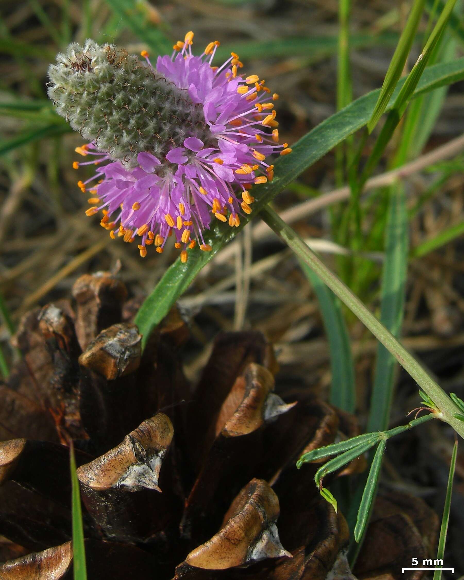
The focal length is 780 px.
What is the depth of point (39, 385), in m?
0.083
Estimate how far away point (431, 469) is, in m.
0.101
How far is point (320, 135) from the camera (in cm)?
7.8
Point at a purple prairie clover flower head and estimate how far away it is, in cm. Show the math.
Location: (167, 138)
Edge pixels: (52, 65), (254, 199)
Span in the image = √((254 − 52)² + (199 − 65)²) = 242 px
Physical span ≈ 2.3 cm
Depth = focal length × physical span / span in the image = 780 × 2.3 / 242 = 7.4 cm
